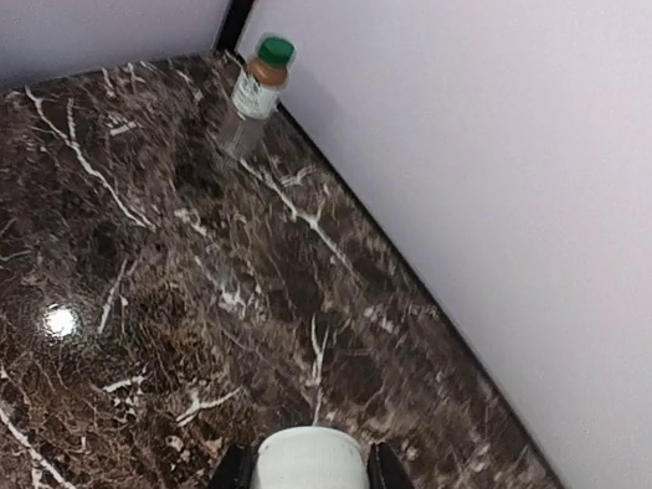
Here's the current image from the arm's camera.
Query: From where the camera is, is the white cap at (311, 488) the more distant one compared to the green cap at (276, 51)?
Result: Nope.
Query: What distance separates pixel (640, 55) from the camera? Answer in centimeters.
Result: Seen from the camera, pixel (640, 55) lies at a depth of 31.4 cm.
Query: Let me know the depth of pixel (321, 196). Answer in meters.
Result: Pixel (321, 196) appears at a camera distance of 0.578 m.
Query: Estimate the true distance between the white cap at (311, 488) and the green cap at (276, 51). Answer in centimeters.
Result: In the real scene, the white cap at (311, 488) and the green cap at (276, 51) are separated by 43.5 cm, point to point.
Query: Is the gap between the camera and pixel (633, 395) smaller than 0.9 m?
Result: Yep.
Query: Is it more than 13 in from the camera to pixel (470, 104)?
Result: Yep.
